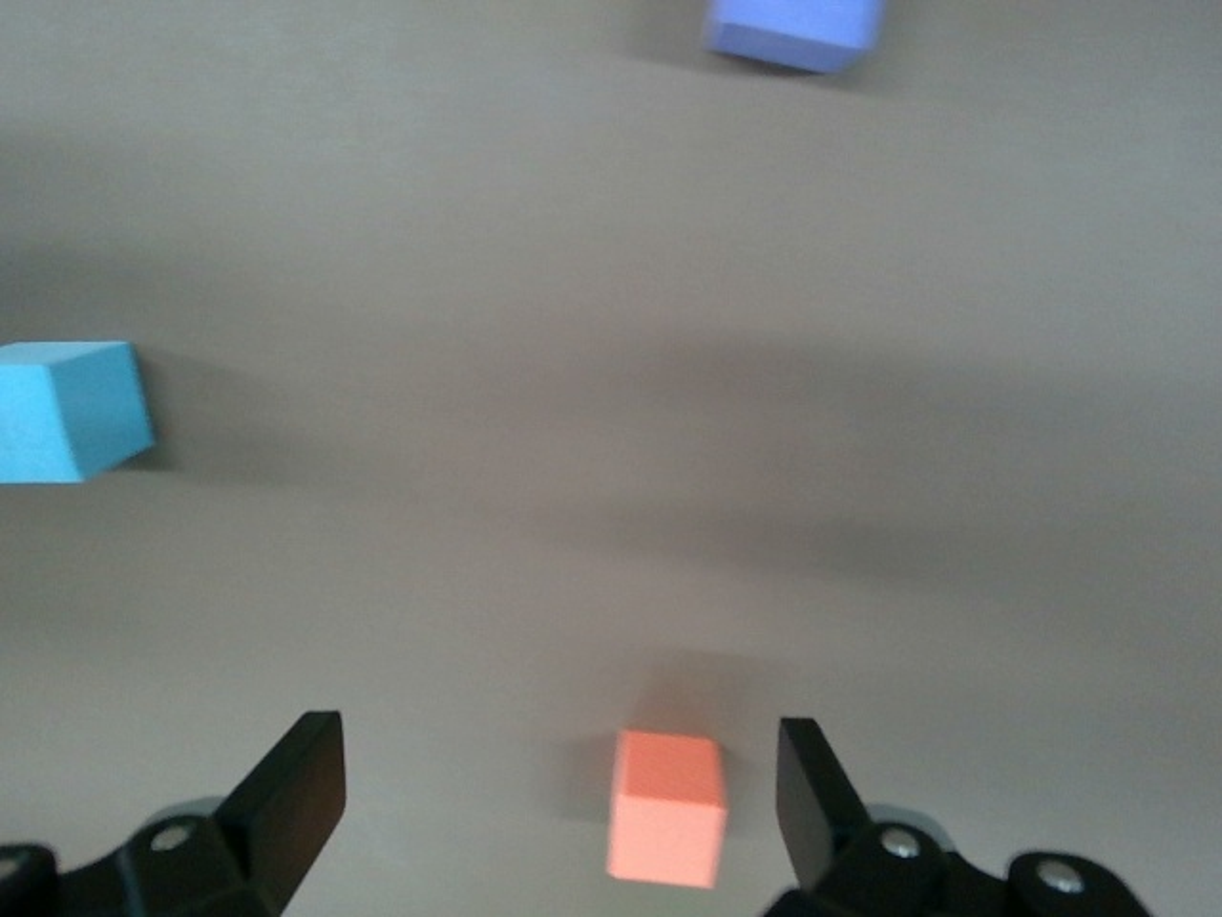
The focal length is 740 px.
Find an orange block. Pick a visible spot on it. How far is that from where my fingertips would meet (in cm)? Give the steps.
Where the fingertips would meet: pixel (567, 730), depth ≈ 16.4 cm
Orange block: pixel (669, 807), depth ≈ 42.7 cm
Forward = object depth - fingertip depth = 42.7 - 16.4 = 26.3 cm
Right of the fingertips ≈ 4.2 cm
Down from the fingertips ≈ 14.1 cm
Distance = √(forward² + right² + down²) = √(26.3² + 4.2² + 14.1²) = 30.1 cm
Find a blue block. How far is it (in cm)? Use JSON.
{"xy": [71, 409], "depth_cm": 36.0}
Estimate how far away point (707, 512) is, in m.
0.425
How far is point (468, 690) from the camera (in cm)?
46.9
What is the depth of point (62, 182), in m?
0.372
